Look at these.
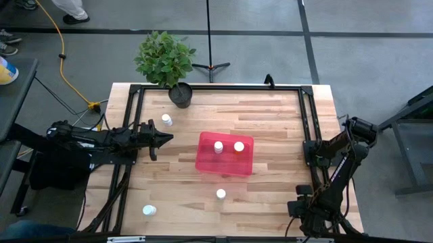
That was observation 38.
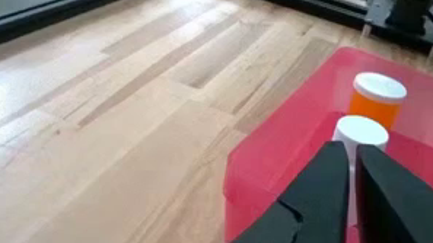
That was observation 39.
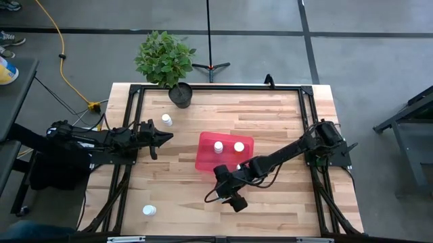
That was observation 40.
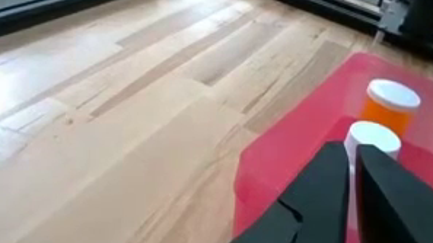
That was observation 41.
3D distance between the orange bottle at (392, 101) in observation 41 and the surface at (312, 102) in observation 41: 7.0 cm.
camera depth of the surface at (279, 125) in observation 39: 33.0 cm.
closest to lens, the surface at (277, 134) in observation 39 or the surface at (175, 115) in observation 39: The surface at (277, 134) in observation 39.
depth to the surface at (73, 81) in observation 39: 45.1 cm.
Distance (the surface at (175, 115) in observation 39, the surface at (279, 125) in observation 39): 12.3 cm.
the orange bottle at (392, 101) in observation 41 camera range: 36.3 cm.
